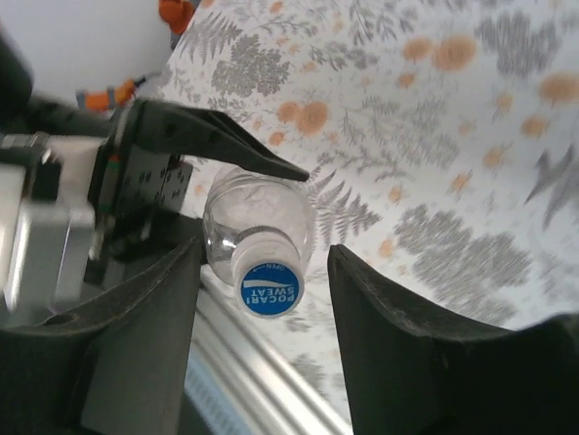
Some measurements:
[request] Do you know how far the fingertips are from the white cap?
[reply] Roughly 0.7 cm.
